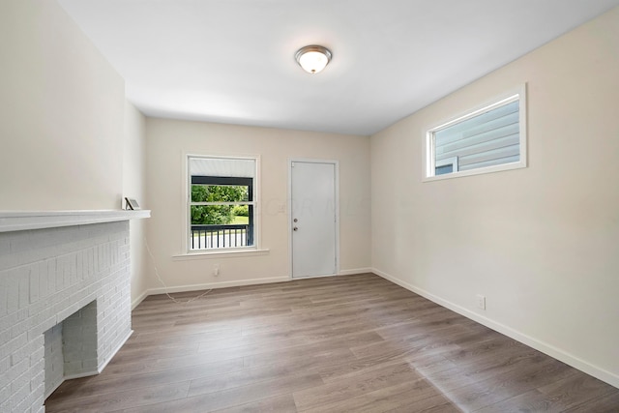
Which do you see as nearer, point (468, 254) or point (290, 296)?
point (468, 254)

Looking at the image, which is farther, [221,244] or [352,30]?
[221,244]

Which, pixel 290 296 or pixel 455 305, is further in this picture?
pixel 290 296

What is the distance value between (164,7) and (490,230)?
3.34 m

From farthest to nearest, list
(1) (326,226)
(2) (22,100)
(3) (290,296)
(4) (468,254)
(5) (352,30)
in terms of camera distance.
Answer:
(1) (326,226) > (3) (290,296) > (4) (468,254) > (5) (352,30) > (2) (22,100)

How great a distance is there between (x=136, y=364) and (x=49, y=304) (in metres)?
0.89

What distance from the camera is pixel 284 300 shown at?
311 cm

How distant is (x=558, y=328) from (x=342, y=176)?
3179 millimetres

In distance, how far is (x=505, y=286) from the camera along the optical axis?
87.6 inches

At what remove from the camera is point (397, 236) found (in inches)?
147

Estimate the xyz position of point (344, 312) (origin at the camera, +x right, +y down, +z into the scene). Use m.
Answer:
(0.42, 1.27, 2.73)

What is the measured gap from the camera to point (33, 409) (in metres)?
1.22

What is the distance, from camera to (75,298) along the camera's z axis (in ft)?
5.06

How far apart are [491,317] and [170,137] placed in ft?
15.2

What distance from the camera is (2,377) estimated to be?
1.04 m

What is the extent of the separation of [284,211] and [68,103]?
110 inches

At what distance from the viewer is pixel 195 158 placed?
359 cm

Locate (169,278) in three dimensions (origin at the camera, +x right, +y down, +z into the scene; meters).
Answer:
(-2.07, 1.06, 3.40)

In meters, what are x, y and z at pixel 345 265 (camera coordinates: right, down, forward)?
(0.67, 1.09, 4.26)

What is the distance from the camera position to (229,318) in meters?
2.61

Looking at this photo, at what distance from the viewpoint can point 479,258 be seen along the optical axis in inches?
97.3

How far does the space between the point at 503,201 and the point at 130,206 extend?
3.75 meters

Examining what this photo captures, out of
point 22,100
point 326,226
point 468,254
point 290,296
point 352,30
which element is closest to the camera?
point 22,100
